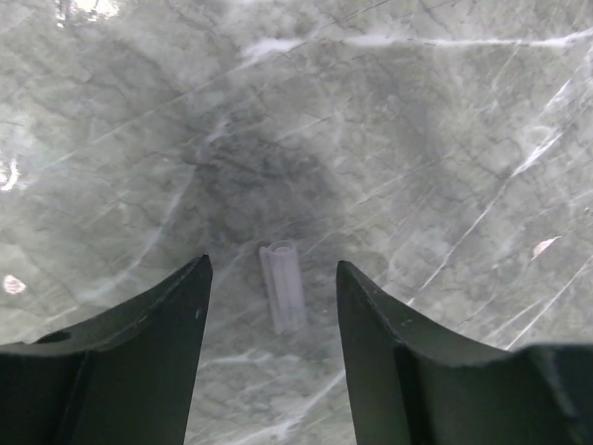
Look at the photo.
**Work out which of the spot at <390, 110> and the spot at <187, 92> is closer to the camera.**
The spot at <187, 92>

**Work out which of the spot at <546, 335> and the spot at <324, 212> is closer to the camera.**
The spot at <324, 212>

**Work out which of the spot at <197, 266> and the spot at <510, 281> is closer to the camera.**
The spot at <197, 266>

